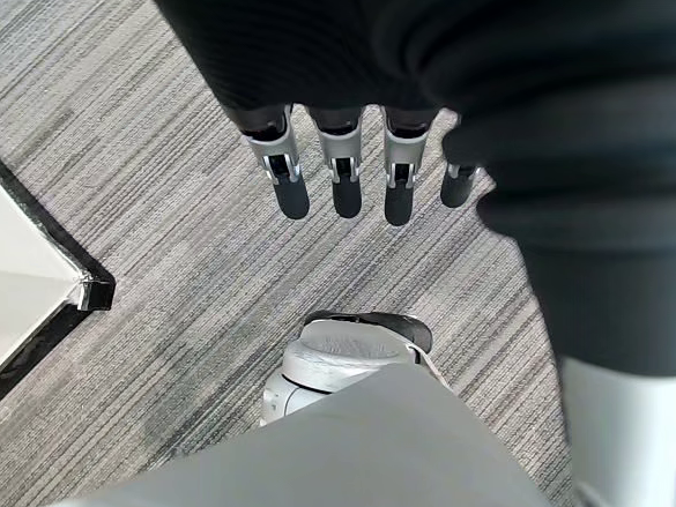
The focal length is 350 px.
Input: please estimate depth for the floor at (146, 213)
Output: 0.522 m
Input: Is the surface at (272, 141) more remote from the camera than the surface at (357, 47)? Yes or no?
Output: Yes
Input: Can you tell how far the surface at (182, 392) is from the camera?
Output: 0.484 m
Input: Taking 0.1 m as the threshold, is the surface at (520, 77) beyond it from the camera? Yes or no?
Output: No
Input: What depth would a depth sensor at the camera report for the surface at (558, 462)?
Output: 0.440 m
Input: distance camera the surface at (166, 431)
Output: 0.476 m
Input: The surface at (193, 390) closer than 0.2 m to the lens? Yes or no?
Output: No
